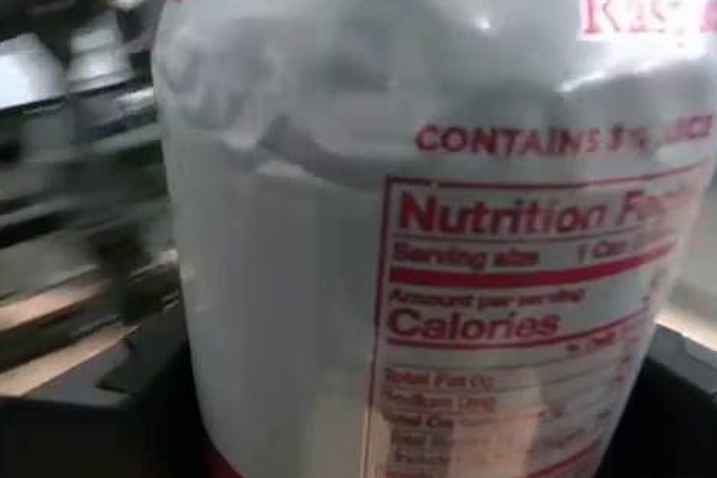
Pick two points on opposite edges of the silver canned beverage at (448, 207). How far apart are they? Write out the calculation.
Actual span ≈ 6.1 cm
Edges: (174, 207), (696, 207)
Apparent span = 696 − 174 = 522 px
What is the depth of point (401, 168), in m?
0.049
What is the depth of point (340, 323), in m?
0.055
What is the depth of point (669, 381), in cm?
6.5
